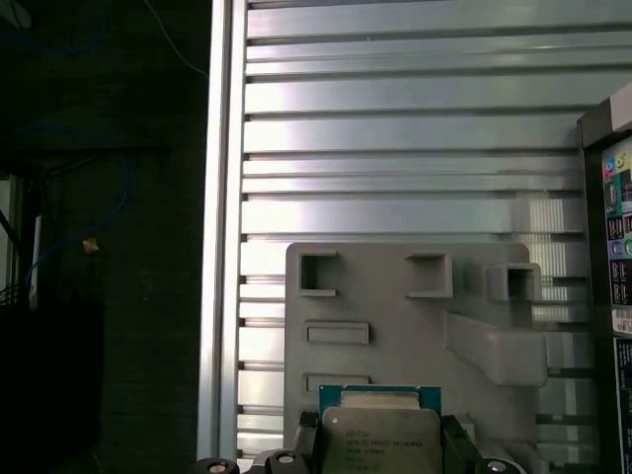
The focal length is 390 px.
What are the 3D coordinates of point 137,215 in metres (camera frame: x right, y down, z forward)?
(-0.554, -0.085, 1.217)

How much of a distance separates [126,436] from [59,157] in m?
0.906

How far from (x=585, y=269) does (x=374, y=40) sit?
0.935 feet

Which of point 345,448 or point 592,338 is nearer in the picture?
point 345,448

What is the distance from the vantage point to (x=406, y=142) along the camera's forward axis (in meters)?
0.364

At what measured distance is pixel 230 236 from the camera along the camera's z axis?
374 mm

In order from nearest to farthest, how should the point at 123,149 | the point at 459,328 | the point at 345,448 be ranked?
the point at 345,448 → the point at 459,328 → the point at 123,149

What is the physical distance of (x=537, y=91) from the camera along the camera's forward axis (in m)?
0.356

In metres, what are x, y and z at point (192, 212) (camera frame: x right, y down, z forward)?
(-0.384, -0.094, 1.221)

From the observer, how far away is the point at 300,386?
0.342 m

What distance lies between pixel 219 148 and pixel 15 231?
1.134 metres

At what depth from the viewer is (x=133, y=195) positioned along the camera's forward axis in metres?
1.223

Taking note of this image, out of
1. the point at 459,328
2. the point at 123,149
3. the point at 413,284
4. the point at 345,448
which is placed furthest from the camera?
the point at 123,149

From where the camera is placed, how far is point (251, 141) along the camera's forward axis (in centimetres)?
38.2

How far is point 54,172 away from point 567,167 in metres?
1.398

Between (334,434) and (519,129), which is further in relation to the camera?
(519,129)

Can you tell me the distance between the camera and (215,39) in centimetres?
39.3

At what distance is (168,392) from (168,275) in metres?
0.357

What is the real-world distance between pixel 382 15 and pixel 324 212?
0.202 metres

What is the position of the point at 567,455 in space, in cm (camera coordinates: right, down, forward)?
(21.6, 18.3, 33.1)

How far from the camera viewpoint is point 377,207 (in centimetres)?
36.2

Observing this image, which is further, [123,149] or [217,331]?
[123,149]

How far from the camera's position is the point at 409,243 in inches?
13.86
